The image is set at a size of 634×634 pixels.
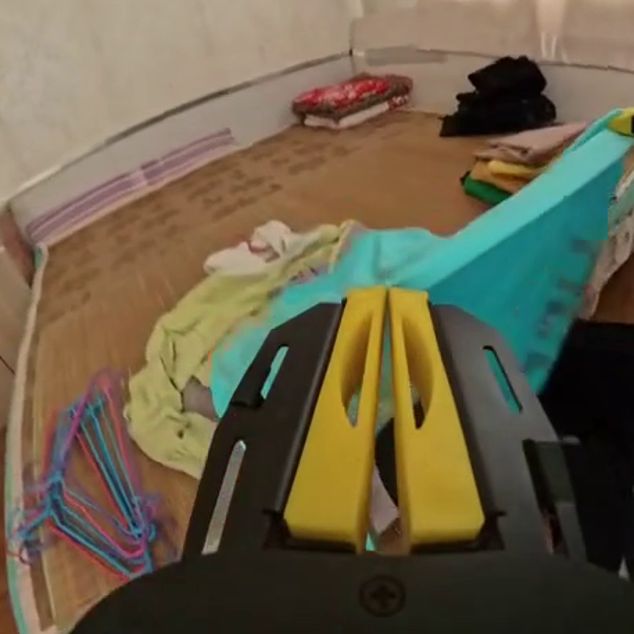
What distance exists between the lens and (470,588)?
1.79 inches

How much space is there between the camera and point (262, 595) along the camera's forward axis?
50 mm

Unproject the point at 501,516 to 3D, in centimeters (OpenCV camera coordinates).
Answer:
(3.2, 3.7, 6.0)

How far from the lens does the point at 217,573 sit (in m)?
0.053

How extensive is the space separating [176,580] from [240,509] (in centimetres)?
1.9

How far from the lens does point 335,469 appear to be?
7.3 cm

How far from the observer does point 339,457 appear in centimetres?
7.6

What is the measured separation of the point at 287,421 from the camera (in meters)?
0.083

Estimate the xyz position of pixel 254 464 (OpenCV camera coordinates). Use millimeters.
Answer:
(-13, 29, 76)

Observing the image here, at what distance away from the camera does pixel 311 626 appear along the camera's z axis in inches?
1.78

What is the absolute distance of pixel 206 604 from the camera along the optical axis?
0.049 metres

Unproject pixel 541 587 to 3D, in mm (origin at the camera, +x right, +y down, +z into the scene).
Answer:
(31, 41, 43)

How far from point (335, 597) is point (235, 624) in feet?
0.050

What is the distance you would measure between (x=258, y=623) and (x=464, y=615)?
0.029 meters

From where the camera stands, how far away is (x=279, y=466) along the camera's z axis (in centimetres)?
7.5

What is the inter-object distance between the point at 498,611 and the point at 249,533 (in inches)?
1.70
